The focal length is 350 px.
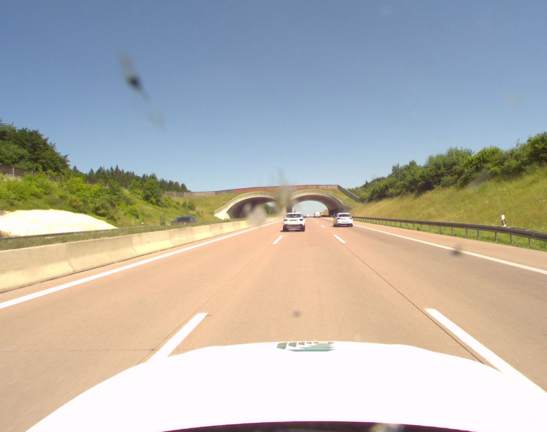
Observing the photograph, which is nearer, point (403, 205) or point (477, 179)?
point (477, 179)

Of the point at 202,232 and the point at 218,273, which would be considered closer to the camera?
the point at 218,273

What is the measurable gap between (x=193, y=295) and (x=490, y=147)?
44.0 metres

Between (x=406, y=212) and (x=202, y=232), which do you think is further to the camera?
(x=406, y=212)

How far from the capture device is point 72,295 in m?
7.00

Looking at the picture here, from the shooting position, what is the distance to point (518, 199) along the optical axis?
78.1ft

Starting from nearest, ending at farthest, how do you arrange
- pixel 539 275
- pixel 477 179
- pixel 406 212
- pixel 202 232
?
pixel 539 275 < pixel 202 232 < pixel 477 179 < pixel 406 212

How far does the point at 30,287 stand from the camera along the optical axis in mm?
7920

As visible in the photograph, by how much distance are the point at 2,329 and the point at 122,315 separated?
1.44 m

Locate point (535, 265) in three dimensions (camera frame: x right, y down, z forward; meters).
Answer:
(6.97, 1.29, 8.73)

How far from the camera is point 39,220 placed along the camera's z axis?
4394 centimetres

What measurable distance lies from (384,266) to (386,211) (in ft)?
162

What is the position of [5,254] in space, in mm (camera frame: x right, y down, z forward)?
(-5635, 803, 7896)

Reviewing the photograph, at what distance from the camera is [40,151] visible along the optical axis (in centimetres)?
8413

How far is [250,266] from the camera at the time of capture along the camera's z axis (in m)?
9.96

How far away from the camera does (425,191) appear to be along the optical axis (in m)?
53.2

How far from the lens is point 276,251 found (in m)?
13.3

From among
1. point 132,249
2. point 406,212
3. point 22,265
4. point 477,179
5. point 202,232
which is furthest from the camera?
point 406,212

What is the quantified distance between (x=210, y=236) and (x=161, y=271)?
13281 millimetres

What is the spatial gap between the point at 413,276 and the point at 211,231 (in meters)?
17.6

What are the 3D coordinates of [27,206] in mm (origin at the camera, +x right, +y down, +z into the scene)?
(-30700, -1209, 46565)

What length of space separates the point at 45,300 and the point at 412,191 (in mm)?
61950

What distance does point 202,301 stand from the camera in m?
6.05
